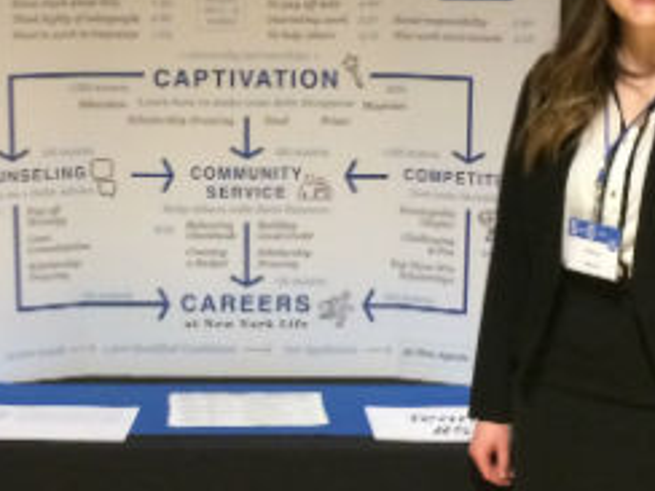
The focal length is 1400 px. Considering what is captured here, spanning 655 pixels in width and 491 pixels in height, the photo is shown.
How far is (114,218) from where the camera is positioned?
2.82 meters

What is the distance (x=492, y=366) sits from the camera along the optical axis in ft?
7.51

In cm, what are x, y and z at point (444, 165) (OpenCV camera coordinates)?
(23, -16, 282)

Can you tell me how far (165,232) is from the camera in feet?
9.30

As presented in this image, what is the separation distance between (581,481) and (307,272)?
2.83 ft

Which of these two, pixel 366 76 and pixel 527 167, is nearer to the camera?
pixel 527 167

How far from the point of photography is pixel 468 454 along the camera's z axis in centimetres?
251

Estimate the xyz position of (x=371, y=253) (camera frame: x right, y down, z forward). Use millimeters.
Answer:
(88, 17, 2869)

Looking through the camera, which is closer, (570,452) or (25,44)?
(570,452)

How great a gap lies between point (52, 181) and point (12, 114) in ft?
0.51

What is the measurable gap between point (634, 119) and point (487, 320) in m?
0.40

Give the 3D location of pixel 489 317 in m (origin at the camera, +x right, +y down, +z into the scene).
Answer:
(0.26, 0.12, 2.28)

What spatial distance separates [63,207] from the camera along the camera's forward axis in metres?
2.79

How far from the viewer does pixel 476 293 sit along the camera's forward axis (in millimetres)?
2851

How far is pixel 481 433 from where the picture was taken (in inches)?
92.4

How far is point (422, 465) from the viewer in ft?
8.26

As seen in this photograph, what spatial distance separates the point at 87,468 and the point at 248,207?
2.13ft

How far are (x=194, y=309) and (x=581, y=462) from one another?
3.19 feet

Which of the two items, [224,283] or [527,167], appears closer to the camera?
[527,167]

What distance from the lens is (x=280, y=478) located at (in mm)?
2513

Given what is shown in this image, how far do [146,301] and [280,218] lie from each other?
1.07 ft
